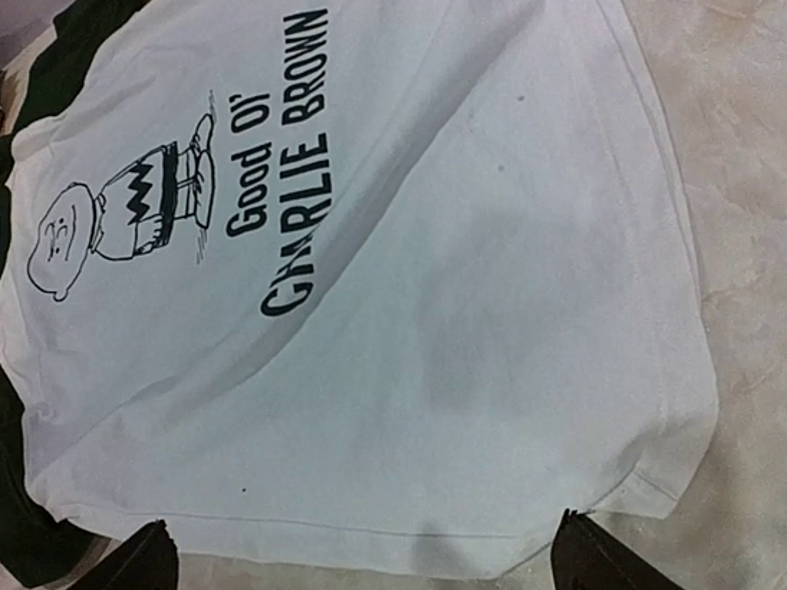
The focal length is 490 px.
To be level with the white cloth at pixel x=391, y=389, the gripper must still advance 12.1 cm.
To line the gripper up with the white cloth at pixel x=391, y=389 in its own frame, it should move 1.4 cm right and 4.2 cm down.
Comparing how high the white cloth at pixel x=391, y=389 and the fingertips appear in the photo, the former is higher.
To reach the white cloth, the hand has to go right.
